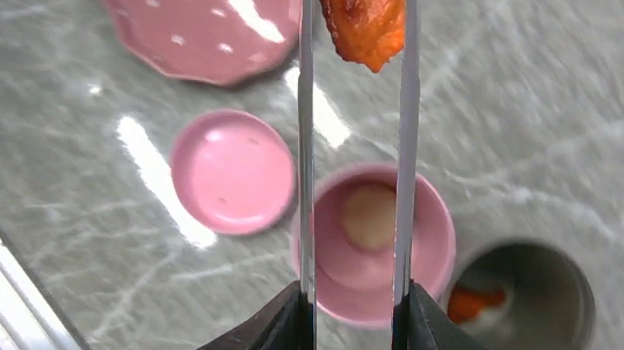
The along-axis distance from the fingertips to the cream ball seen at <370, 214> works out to 19.3 centimetres.
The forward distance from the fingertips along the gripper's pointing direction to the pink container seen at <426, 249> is 11.7 centimetres.
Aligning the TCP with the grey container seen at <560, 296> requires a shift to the right.
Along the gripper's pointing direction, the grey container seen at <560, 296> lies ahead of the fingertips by 10.9 centimetres.
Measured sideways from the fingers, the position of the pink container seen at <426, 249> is 4.3 centimetres to the right.
